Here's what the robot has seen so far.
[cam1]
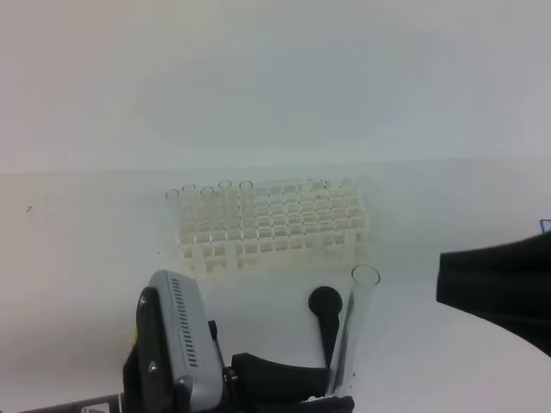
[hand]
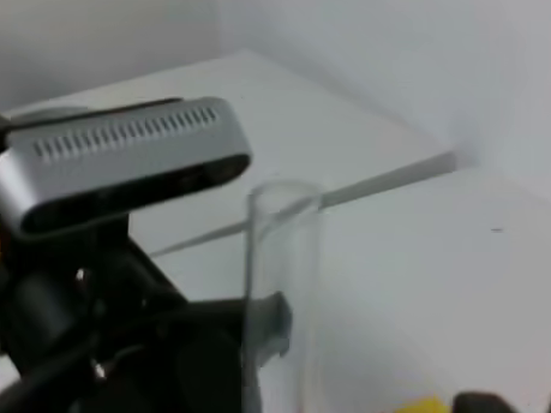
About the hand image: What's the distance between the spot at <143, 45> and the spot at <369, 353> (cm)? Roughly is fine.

104

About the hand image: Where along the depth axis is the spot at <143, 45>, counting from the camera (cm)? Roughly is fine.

149

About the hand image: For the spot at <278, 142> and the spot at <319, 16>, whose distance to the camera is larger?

spot at <319, 16>

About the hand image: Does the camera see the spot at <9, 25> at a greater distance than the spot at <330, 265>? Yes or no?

Yes

